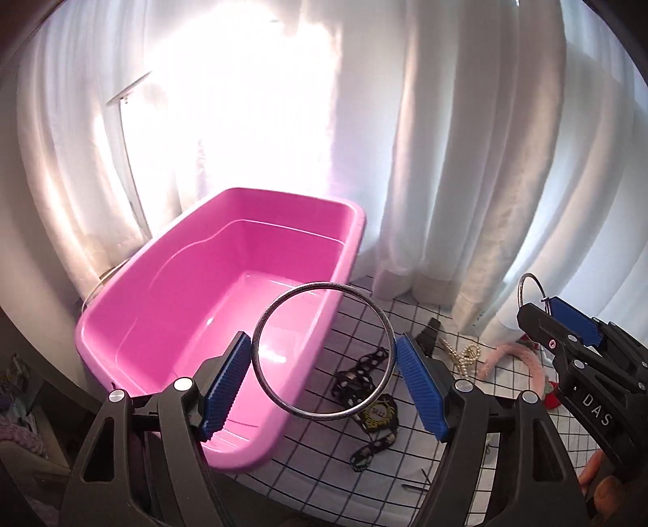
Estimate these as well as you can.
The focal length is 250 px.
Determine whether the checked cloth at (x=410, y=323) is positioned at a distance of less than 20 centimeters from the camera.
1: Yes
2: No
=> 2
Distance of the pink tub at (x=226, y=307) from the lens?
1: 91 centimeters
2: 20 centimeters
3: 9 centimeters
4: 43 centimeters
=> 4
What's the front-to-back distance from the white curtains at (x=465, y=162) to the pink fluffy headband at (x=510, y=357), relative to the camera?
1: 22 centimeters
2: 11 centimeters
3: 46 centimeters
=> 2
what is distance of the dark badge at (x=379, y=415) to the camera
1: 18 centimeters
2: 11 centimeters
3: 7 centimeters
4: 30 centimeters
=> 4
